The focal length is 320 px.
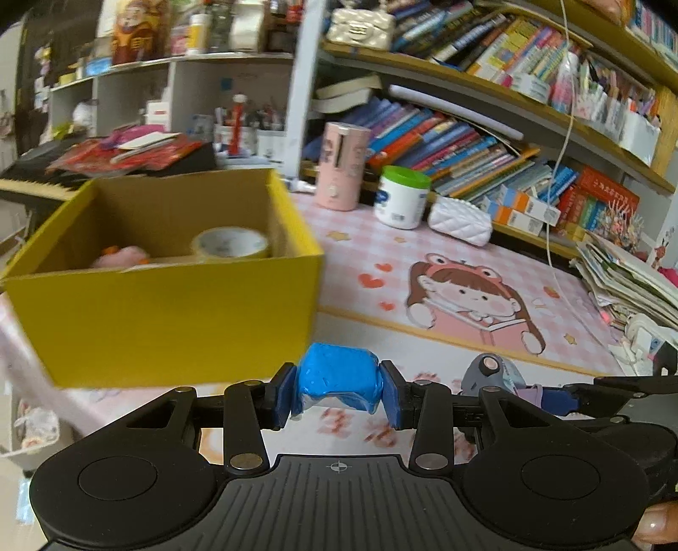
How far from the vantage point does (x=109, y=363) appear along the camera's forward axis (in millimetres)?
193

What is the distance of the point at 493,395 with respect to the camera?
0.289ft

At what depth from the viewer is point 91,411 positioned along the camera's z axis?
18.6 cm

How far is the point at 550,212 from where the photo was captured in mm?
584

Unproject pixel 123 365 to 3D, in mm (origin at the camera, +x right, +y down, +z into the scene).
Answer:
(-168, 57, 199)

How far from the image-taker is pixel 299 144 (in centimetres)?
61.6

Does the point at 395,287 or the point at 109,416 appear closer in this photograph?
the point at 109,416

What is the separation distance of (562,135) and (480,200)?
31.7 centimetres

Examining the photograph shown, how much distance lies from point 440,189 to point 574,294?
38.4 cm

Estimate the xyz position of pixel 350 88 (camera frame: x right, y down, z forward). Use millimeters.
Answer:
(22, -437, 578)

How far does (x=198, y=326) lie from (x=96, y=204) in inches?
10.06

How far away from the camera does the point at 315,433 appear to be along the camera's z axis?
0.226 m

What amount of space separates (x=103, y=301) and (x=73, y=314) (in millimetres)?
30

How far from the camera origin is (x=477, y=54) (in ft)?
1.613

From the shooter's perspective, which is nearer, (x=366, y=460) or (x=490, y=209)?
(x=366, y=460)

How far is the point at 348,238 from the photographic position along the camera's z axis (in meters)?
0.501

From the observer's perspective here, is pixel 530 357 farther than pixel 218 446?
Yes

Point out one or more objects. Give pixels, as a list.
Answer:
- piano keyboard (29, 187)
